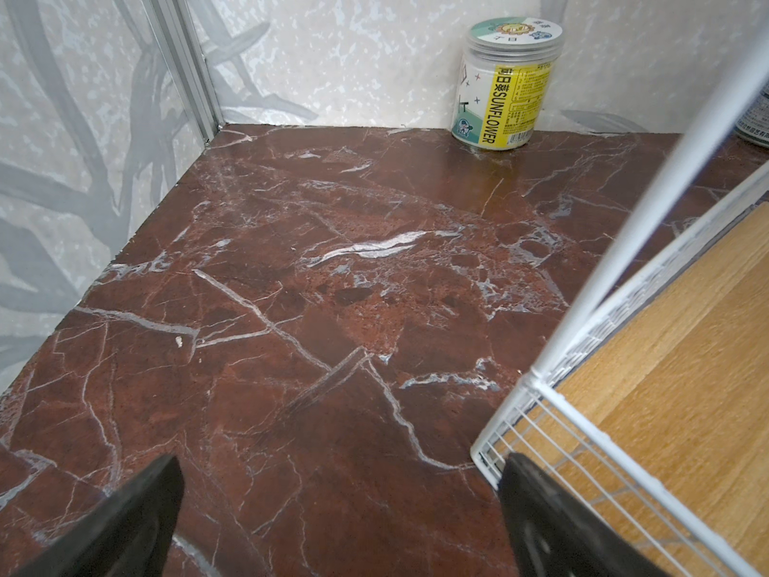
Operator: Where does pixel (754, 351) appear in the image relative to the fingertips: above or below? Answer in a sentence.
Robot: In the image, pixel (754, 351) is above the fingertips.
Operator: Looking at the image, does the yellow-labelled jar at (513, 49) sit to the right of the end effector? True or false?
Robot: true
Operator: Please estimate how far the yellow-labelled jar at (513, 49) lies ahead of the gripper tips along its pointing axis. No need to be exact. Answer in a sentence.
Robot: The axial distance from the jaws to the yellow-labelled jar at (513, 49) is 26 cm.
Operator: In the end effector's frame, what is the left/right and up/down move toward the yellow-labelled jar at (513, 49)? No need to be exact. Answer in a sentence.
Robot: The alignment correction needed for the yellow-labelled jar at (513, 49) in the tool frame is 15 cm to the right and 13 cm up.
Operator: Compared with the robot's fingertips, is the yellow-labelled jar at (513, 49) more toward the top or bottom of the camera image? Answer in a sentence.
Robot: The yellow-labelled jar at (513, 49) is closer to the top edge than the robot's fingertips.
